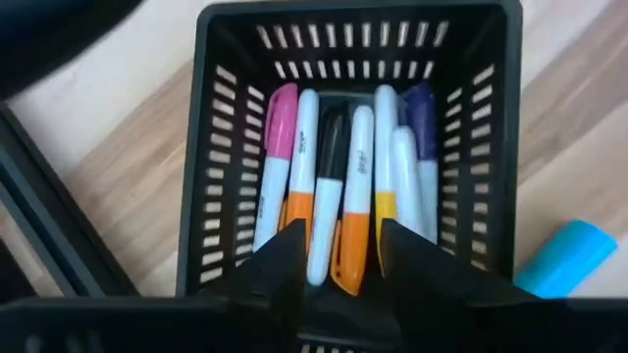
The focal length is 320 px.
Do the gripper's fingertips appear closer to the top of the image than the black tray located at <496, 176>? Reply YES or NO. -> NO
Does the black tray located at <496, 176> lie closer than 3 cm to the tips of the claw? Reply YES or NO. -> NO
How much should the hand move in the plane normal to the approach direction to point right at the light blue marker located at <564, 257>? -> right 9.4 cm / down 2.1 cm
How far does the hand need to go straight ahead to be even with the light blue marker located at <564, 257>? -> 1.7 cm
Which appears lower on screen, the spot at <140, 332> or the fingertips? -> the spot at <140, 332>
